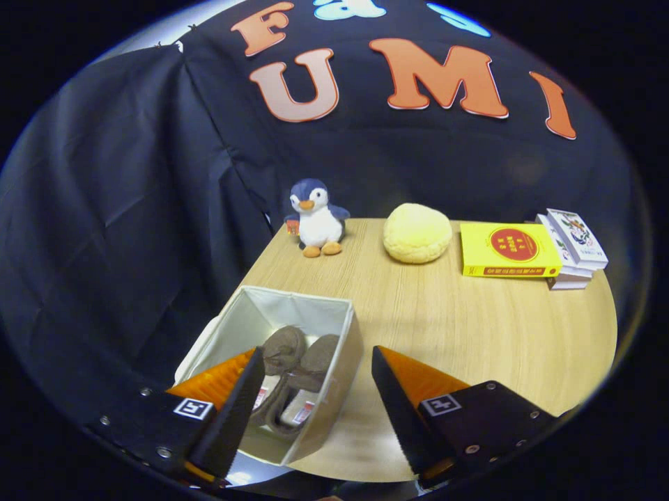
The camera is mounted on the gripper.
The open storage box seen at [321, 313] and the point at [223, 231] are 30.8 inches apart.
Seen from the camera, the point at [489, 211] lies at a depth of 24.7 inches.
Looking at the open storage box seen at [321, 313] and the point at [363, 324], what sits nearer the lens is the open storage box seen at [321, 313].
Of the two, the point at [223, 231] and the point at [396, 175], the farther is the point at [223, 231].
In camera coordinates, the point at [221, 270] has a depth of 38.1 inches.
